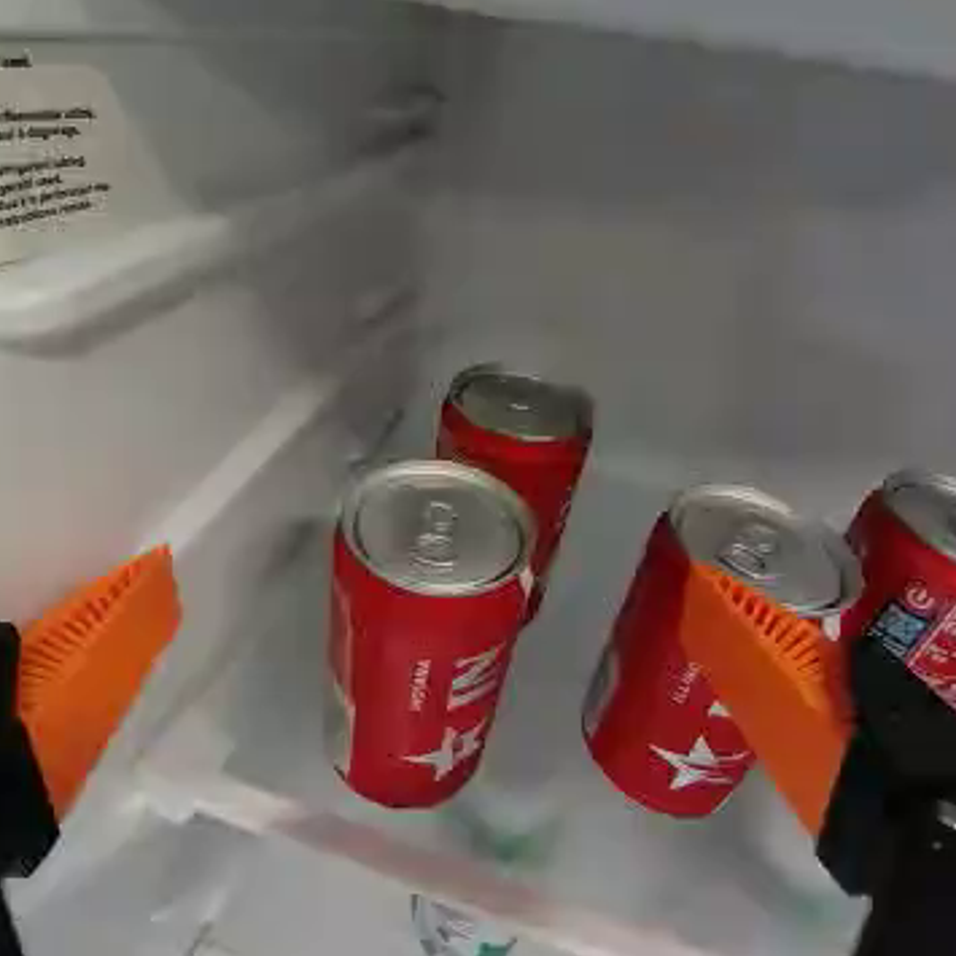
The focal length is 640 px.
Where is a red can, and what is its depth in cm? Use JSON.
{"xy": [437, 539], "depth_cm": 17.3}
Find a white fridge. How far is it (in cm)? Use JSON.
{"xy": [814, 127], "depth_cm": 29.4}
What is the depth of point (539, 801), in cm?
21.6
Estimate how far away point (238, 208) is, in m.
0.183
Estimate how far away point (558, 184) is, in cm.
33.5
